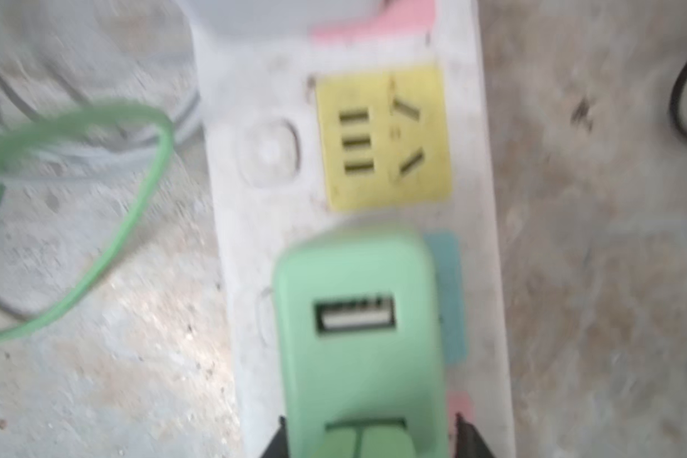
Q1. Taking x as the pixel column, increasing rightward, which object would argmax over x return: the white power strip seen at (231, 197) or the yellow socket seen at (385, 139)?
A1. the yellow socket

Q2. To stack the green plug seen at (359, 335) on top of the white power strip seen at (231, 197), which way across the picture must the green plug seen at (359, 335) be moved, right or left?
A2. left

Q3. Suppose the yellow socket seen at (385, 139) and the green plug seen at (359, 335) traded spots. Would the yellow socket seen at (385, 139) then be farther from the camera than the green plug seen at (359, 335)?
A3. no

Q4. Suppose the gripper picks items starting from the bottom of the frame and working up. Which of the white power strip seen at (231, 197) or the green plug seen at (359, 335) does it pick first?
A4. the green plug

